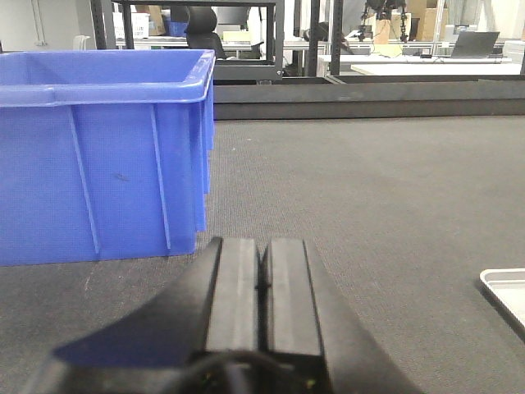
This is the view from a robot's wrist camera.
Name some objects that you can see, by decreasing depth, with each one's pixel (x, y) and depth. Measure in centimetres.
- white tray: [507, 286], 35.7 cm
- blue plastic bin: [103, 155], 34.8 cm

